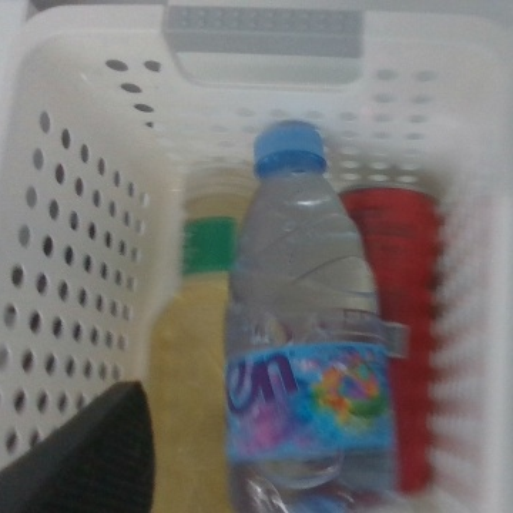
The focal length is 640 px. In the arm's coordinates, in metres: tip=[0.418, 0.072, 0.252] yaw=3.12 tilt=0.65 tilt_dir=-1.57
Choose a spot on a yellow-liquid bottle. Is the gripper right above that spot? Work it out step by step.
Yellow-liquid bottle: at (194, 355)
Where the gripper would land: (355, 435)
Offset right in the image ≈ -0.074 m
Offset up in the image ≈ 0.038 m
Image right, in the arm's axes = (cos(yaw), sin(yaw)) = (cos(3.12), sin(3.12)) = (-1.000, 0.022)
Image up, in the arm's axes = (-sin(yaw), cos(yaw)) = (-0.022, -1.000)
Move = offset right × image right + offset up × image up = -0.074 × (-1.000, 0.022) + 0.038 × (-0.022, -1.000) = (0.073, -0.040) m
Goal = tip + move = (0.418, 0.072) + (0.073, -0.040) = (0.491, 0.032) m
Distance to move = √(0.073² + (-0.040)²) = 0.083 m
Lined up (within 0.02 m)? 0.083 ≥ 0.02, so no
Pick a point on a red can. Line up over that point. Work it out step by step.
Red can: at (398, 285)
Where the gripper would land: (355, 435)
Offset right in the image ≈ 0.022 m
Offset up in the image ≈ 0.066 m
Image right, in the arm's axes = (cos(yaw), sin(yaw)) = (cos(3.12), sin(3.12)) = (-1.000, 0.022)
Image up, in the arm's axes = (-sin(yaw), cos(yaw)) = (-0.022, -1.000)
Move = offset right × image right + offset up × image up = 0.022 × (-1.000, 0.022) + 0.066 × (-0.022, -1.000) = (-0.023, -0.066) m
Goal = tip + move = (0.418, 0.072) + (-0.023, -0.066) = (0.395, 0.006) m
Distance to move = √((-0.023)² + (-0.066)²) = 0.070 m
Already lined up (within 0.02 m)? 0.070 ≥ 0.02, so no
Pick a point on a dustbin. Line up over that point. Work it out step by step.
Dustbin: at (47, 257)
Where the gripper would land: (355, 435)
Offset right in the image ≈ -0.119 m
Offset up in the image ≈ 0.070 m
Image right, in the arm's axes = (cos(yaw), sin(yaw)) = (cos(3.12), sin(3.12)) = (-1.000, 0.022)
Image up, in the arm's axes = (-sin(yaw), cos(yaw)) = (-0.022, -1.000)
Move = offset right × image right + offset up × image up = -0.119 × (-1.000, 0.022) + 0.070 × (-0.022, -1.000) = (0.117, -0.073) m
Goal = tip + move = (0.418, 0.072) + (0.117, -0.073) = (0.535, -0.001) m
Distance to move = √(0.117² + (-0.073)²) = 0.138 m
Already lined up (within 0.02 m)? 0.138 ≥ 0.02, so no
